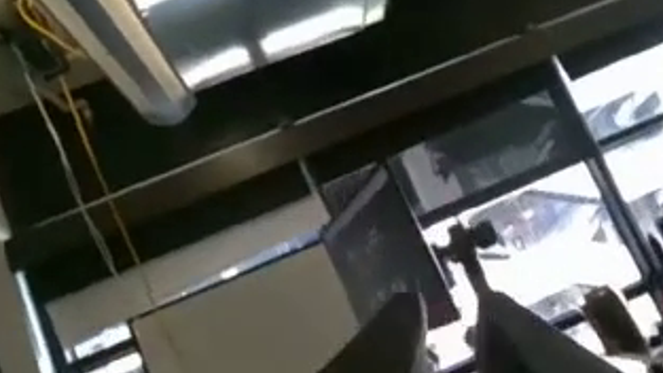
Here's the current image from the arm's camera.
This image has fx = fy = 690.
### How far does the camera sit from pixel x=280, y=85?
A. 11.7 feet
B. 19.3 feet
A

### How far does the camera sit from pixel x=39, y=306?
A. 11.9 feet
B. 7.7 feet
C. 18.3 feet
D. 28.1 feet
A

### How far does the camera sit from pixel x=234, y=236?
A. 6.1 feet
B. 11.8 feet
C. 22.8 feet
D. 3.2 feet
B

### How far does the camera sit from pixel x=299, y=236?
A. 4.1 feet
B. 11.7 feet
C. 19.9 feet
D. 6.9 feet
B

### How far does the camera sit from pixel x=147, y=51?
A. 7.9 feet
B. 5.2 feet
A

### How far does the camera sit from pixel x=64, y=371?
A. 11.8 feet
B. 34.7 feet
C. 20.2 feet
A

